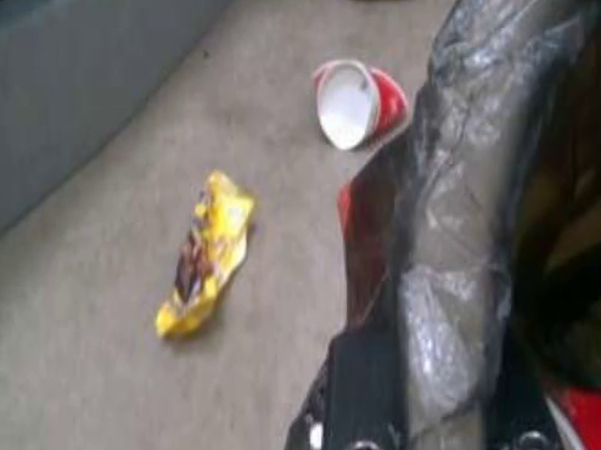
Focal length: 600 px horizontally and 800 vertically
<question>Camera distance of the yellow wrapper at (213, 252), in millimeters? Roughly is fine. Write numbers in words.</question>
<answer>six hundred eighty-three millimetres</answer>
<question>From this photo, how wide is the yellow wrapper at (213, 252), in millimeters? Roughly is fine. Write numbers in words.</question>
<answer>sixty-two millimetres</answer>
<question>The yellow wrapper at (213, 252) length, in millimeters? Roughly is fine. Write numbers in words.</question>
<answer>one hundred seventy-five millimetres</answer>
